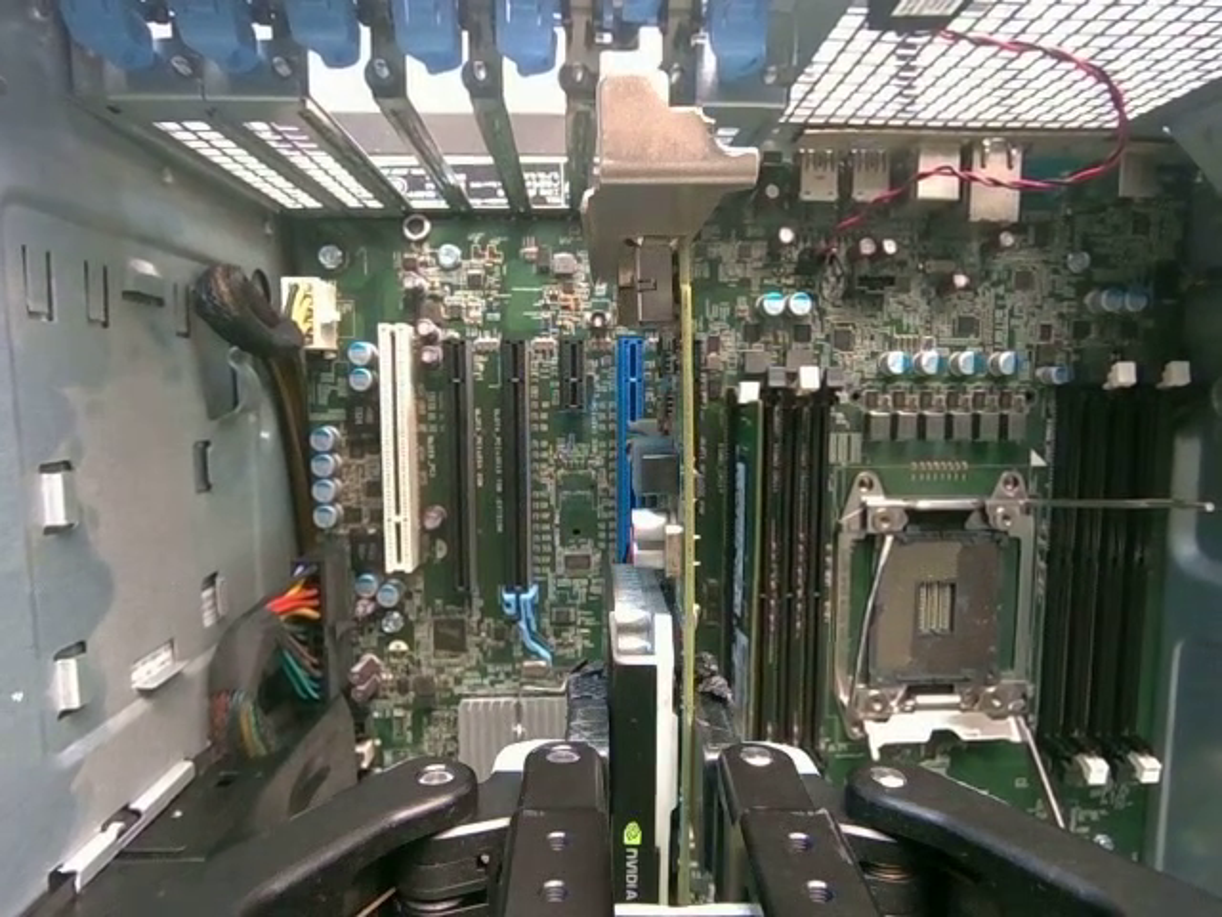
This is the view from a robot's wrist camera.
estimated width of the open processor socket: 78 millimetres.
real distance the motherboard seen at (480, 480) to the open processor socket seen at (934, 610): 177 millimetres.
